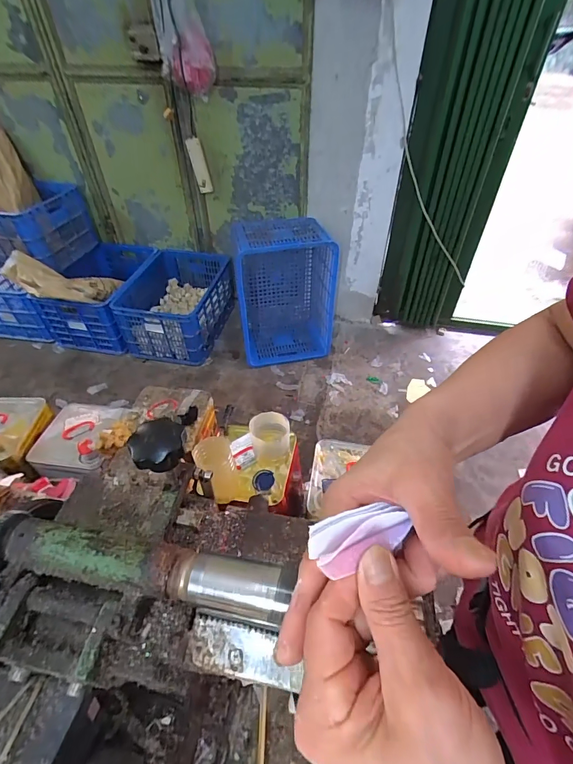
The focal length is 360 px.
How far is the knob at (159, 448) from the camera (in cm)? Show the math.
Edges: (126, 445), (183, 445)
Actual size ≈ 4.3 cm
Apparent size = 183 - 126 = 57 px
Distance = focal length × actual size / apparent size = 360 × 4.3 / 57 = 27.2 cm
